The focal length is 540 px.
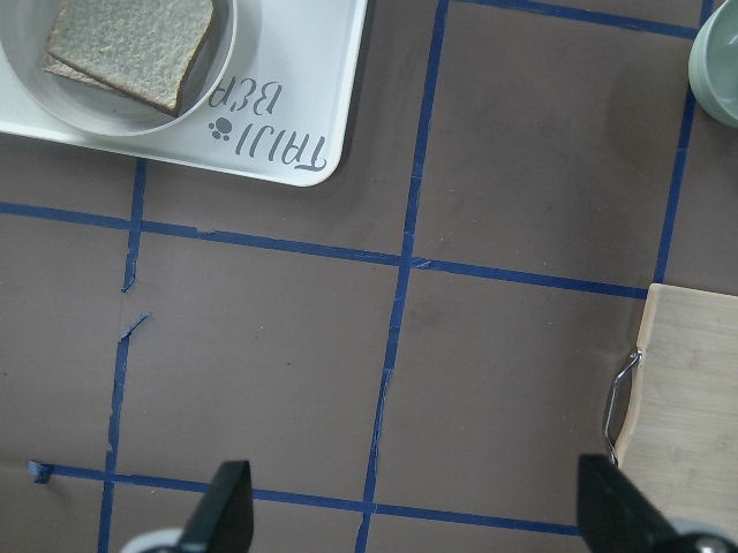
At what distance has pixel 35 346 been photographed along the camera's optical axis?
0.484 m

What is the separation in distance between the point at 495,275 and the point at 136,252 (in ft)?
1.065

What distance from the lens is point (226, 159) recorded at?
47.4 cm

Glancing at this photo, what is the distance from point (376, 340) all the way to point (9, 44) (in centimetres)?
41.3

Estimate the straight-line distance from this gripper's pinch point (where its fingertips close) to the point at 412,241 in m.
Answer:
0.341

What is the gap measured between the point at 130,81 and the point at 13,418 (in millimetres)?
325

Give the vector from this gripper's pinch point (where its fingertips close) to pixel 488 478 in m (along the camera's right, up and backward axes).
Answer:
(0.100, -0.136, -0.352)

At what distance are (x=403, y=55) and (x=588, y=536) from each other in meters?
0.423

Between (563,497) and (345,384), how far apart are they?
238 millimetres

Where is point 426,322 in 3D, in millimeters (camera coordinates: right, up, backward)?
(51, -42, -496)

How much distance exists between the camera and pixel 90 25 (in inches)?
16.56

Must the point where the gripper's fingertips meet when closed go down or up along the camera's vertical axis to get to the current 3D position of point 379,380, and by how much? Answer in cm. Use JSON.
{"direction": "down", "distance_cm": 4.0}

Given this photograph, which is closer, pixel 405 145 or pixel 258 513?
pixel 405 145

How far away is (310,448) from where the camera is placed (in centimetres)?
50.5

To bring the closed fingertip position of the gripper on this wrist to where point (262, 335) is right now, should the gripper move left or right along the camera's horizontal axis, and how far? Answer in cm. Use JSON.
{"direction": "left", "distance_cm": 11.2}

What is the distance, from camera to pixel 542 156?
19.00 inches

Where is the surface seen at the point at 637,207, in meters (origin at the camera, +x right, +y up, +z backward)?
(0.243, 0.063, -0.489)

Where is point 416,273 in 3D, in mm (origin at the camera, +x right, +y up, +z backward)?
(42, 3, -491)

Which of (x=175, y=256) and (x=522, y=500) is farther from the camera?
(x=522, y=500)

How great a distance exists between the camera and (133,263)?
18.91 inches

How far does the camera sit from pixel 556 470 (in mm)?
513

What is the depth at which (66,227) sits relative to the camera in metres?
0.476

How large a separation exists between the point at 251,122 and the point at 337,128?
0.248 feet

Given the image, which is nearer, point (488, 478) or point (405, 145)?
point (405, 145)

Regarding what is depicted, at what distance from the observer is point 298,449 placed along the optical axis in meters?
0.505
